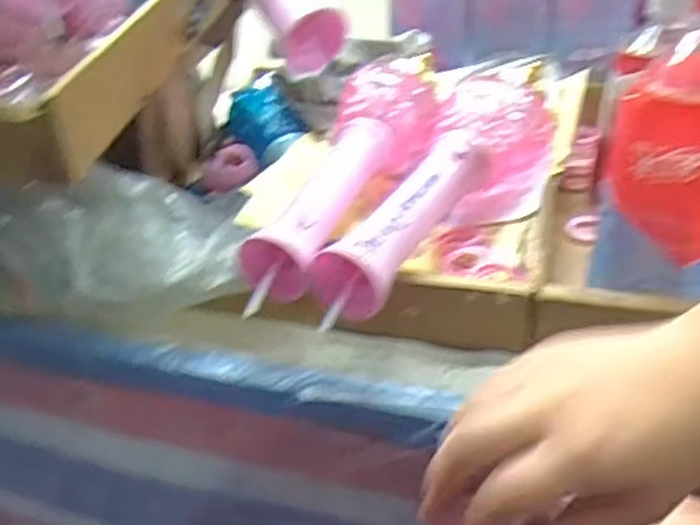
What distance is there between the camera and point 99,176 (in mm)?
470

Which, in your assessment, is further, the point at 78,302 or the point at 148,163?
the point at 148,163

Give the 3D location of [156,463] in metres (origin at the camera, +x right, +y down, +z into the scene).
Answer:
(-0.138, 0.144, 0.502)

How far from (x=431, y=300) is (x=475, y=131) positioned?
154mm

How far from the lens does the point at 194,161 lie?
627 millimetres

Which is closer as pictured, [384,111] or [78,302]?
[78,302]

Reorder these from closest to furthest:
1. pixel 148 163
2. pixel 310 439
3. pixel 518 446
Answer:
1. pixel 518 446
2. pixel 310 439
3. pixel 148 163

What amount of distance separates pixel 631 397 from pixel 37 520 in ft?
1.750

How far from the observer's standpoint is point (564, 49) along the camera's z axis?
0.838m

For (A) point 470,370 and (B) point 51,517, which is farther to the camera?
(B) point 51,517

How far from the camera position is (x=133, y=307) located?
479 mm

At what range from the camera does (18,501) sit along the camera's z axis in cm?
60.4

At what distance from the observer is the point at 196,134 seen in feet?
2.080

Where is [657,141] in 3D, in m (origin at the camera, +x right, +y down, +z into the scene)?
(0.176, -0.069, 0.422)

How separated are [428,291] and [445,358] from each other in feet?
0.176

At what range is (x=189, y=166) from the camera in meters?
0.622

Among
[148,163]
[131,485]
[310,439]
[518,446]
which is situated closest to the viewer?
[518,446]

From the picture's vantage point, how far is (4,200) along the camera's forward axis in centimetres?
44.5

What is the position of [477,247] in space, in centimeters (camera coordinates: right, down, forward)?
(9.2, -1.1, 52.3)

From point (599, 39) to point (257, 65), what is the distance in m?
0.391

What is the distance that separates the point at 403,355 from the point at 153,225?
0.630 ft

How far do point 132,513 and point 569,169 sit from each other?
0.498 metres

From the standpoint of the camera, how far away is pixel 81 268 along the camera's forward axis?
469mm
